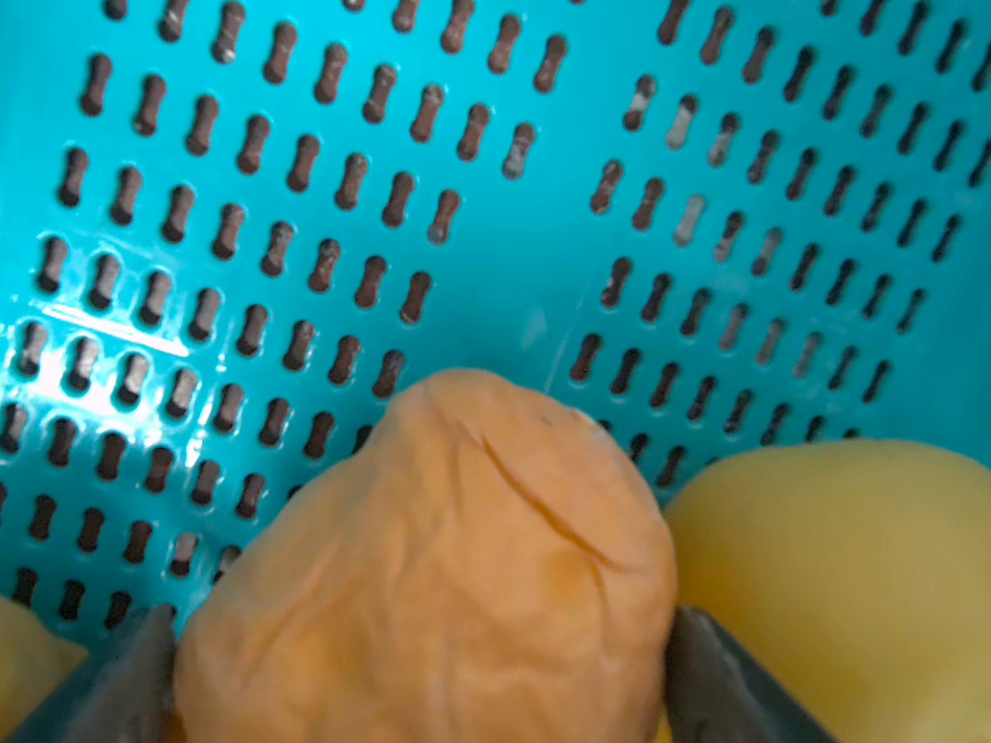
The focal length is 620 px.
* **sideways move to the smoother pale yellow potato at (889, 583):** 6.7 cm right.
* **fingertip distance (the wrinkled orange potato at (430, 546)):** 2.6 cm.
